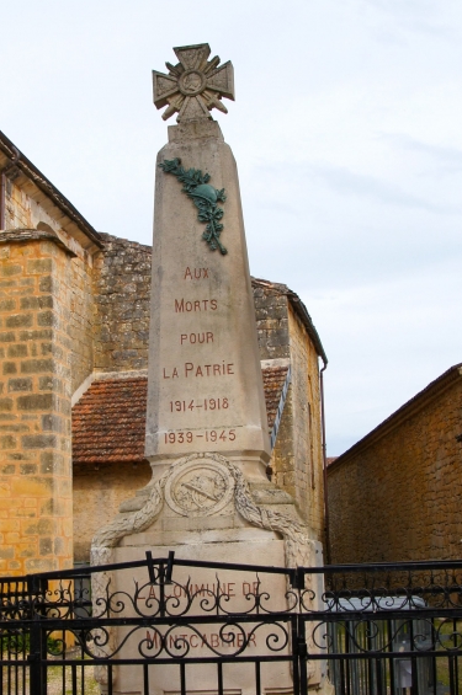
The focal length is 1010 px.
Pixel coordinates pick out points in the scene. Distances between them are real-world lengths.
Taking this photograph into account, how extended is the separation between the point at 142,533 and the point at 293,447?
489 inches

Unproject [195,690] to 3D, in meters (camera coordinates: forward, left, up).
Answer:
(4.59, 0.16, -1.58)

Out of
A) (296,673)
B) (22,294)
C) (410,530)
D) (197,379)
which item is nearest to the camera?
(296,673)

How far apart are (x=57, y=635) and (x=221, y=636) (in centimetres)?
1007

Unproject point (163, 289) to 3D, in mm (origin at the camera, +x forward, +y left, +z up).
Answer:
(5191, 349, 295)

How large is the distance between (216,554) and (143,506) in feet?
1.42

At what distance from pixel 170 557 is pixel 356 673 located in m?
3.74

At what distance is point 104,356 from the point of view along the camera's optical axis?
1962cm

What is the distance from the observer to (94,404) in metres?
17.9

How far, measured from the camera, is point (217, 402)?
16.4 ft

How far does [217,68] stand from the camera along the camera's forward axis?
5.43 metres

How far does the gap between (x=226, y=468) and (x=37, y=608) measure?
113 centimetres

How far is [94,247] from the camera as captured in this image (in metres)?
20.1

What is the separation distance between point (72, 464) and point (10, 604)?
10.8m

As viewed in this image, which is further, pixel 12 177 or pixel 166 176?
pixel 12 177

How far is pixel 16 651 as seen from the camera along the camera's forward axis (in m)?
3.80

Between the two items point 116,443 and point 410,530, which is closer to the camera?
point 116,443

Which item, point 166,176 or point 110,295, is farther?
point 110,295

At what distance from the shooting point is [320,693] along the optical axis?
470 cm

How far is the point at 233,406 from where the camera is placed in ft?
16.4

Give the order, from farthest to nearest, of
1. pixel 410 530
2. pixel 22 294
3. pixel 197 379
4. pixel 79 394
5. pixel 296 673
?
pixel 410 530, pixel 79 394, pixel 22 294, pixel 197 379, pixel 296 673

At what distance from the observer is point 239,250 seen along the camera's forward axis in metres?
5.23

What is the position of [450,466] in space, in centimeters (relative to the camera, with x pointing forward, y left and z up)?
(1842, -393, -216)
